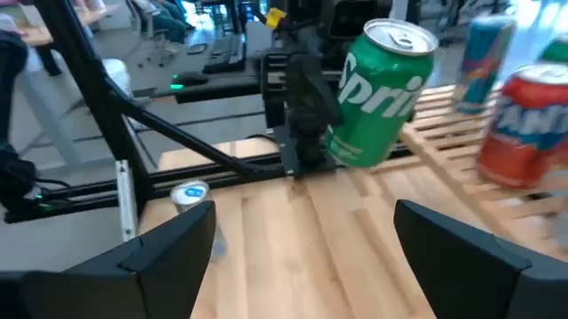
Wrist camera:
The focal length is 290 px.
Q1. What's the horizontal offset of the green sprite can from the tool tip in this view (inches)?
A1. right by 2.6

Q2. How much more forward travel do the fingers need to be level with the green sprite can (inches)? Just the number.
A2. 5.0

